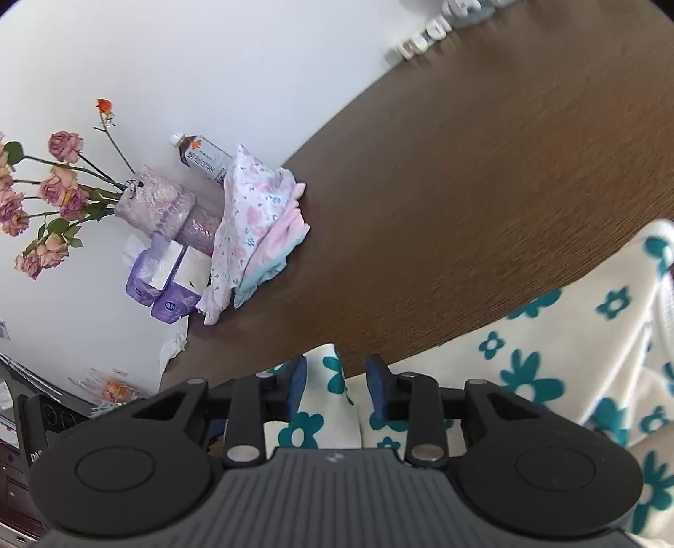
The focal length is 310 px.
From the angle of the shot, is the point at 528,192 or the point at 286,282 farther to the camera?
the point at 286,282

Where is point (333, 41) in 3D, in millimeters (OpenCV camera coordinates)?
(-5, -411, 416)

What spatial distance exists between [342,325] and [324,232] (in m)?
0.124

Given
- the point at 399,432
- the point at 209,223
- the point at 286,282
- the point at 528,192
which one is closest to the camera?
the point at 399,432

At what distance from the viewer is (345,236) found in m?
0.292

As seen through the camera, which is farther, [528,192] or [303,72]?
[303,72]

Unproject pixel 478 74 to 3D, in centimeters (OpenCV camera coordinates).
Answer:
(15.2, -22.6, 25.7)

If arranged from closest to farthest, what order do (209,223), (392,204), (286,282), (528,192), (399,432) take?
1. (399,432)
2. (528,192)
3. (392,204)
4. (286,282)
5. (209,223)

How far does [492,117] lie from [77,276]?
121.3cm

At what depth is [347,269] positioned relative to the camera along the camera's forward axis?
26.6cm

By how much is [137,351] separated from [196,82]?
1215mm

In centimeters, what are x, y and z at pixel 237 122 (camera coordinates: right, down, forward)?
(-18.8, -30.7, 51.8)

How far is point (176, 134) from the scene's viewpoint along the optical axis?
0.490m

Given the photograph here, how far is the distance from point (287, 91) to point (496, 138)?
1.378ft

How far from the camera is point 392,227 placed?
247 mm

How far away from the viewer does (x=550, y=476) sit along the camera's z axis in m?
0.041

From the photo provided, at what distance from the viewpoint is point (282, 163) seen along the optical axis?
589 mm

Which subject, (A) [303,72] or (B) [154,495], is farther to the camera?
(A) [303,72]

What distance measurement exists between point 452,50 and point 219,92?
0.402 meters

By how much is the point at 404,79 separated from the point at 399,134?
156mm

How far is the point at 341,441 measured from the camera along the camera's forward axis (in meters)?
0.139

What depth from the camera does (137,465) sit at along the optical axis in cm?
4.4

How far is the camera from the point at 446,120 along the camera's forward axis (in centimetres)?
26.0
